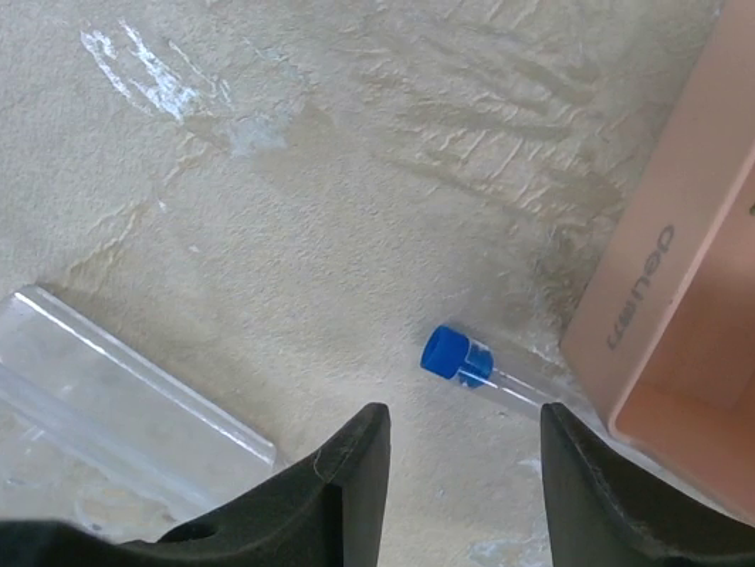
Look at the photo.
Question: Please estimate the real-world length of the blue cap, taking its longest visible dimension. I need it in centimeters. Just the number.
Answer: 1.8

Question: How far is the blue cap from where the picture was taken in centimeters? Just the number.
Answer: 16.3

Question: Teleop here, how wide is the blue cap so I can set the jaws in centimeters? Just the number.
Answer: 1.2

